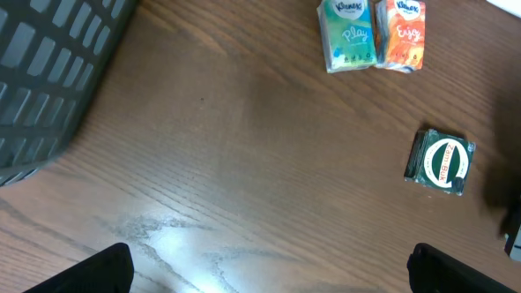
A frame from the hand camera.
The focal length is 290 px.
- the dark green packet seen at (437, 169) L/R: right
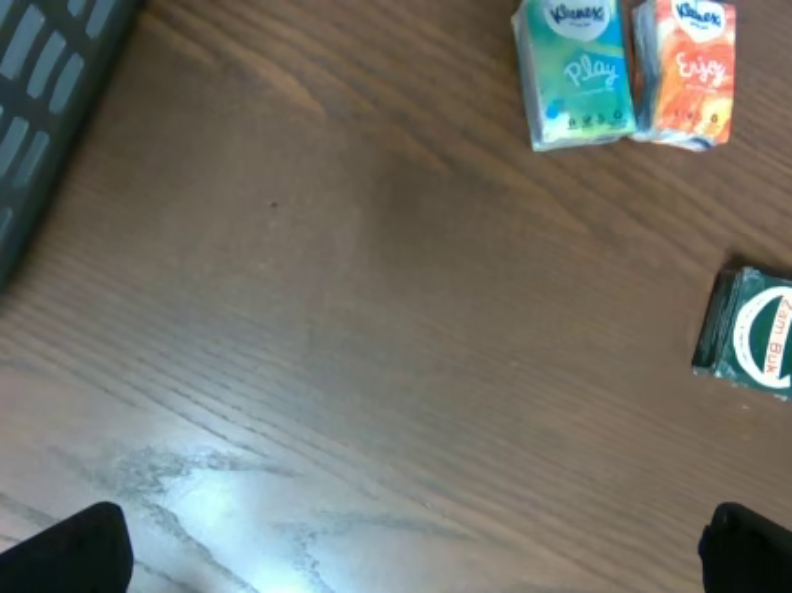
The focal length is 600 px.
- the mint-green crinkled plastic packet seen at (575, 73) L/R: right
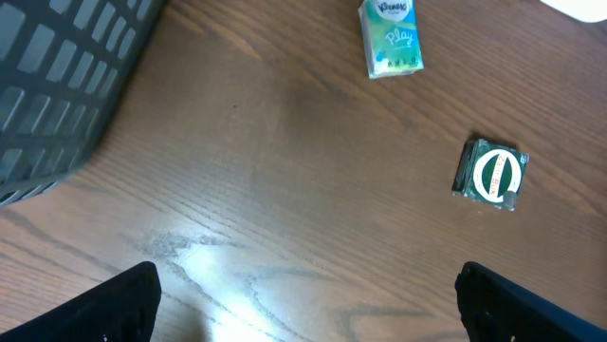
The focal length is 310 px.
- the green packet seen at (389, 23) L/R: right
